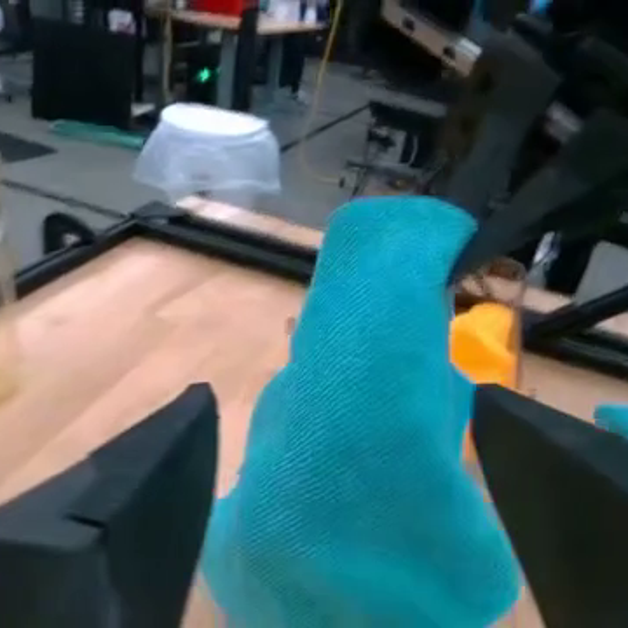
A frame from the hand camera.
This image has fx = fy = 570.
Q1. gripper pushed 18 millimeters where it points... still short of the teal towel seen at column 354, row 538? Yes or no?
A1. yes

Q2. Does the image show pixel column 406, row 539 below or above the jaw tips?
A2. below

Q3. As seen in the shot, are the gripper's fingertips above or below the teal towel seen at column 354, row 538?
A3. above

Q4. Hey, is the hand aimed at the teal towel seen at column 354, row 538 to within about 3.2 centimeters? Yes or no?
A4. no

